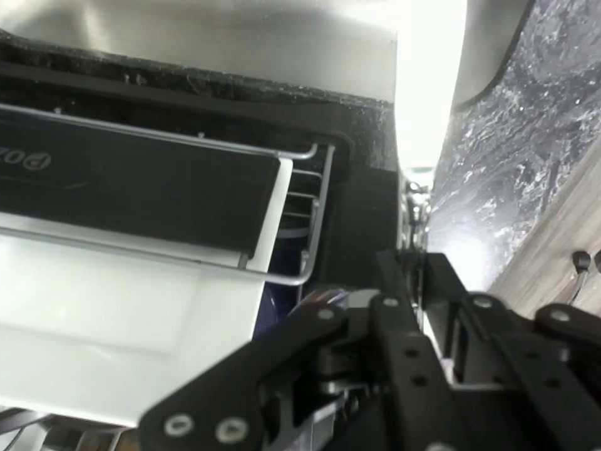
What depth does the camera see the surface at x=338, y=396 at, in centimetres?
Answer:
Depth: 12.2 centimetres.
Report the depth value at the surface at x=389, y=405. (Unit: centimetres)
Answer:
About 8.5 centimetres from the camera.
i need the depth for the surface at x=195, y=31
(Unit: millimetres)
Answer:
Around 415 millimetres.
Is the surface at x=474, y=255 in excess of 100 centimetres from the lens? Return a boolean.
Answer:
false
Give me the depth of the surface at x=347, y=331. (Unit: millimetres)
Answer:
Depth: 120 millimetres.
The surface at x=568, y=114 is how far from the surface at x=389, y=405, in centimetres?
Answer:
About 31.1 centimetres apart.
